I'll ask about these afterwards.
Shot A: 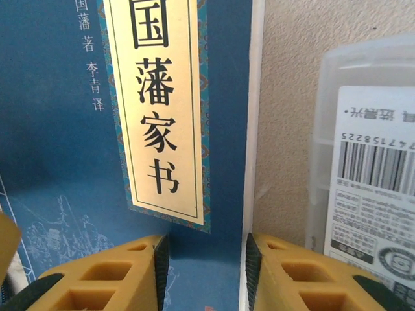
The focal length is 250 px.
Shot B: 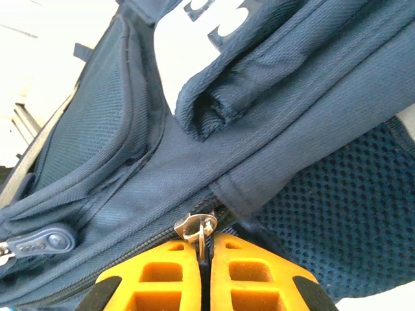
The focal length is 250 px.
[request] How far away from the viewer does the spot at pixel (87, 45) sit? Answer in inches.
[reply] 16.9 inches from the camera.
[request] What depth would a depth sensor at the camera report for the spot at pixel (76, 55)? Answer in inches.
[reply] Close to 17.7 inches.
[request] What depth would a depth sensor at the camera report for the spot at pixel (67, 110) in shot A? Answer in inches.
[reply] Roughly 3.6 inches.
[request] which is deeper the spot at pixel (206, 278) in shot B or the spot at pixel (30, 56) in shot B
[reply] Looks like the spot at pixel (30, 56) in shot B.
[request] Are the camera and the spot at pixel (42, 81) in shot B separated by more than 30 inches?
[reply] no
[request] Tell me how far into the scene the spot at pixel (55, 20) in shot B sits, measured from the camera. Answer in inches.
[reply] Close to 20.0 inches.
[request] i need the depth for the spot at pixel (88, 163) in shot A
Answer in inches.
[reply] Its depth is about 3.7 inches.
